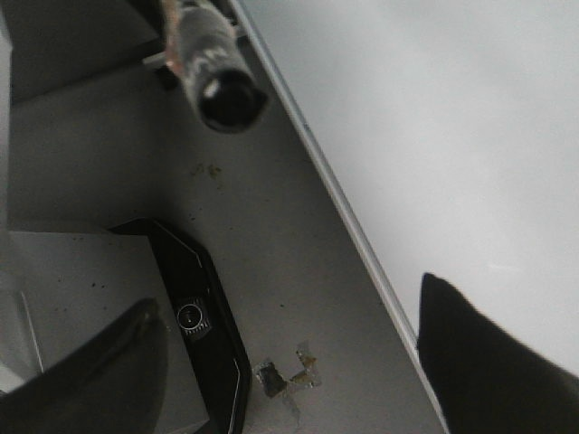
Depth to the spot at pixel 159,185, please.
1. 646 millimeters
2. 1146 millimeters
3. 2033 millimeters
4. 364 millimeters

2.

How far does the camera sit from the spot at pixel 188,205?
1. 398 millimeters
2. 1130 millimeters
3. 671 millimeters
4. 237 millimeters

2.

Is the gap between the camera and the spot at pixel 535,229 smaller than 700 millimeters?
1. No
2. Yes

2.

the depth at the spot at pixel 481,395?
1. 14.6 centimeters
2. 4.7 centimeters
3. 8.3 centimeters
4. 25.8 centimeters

3.

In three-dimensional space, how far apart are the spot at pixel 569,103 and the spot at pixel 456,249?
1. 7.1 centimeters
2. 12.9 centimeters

2.

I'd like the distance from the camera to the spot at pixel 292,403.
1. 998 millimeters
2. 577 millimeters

1.

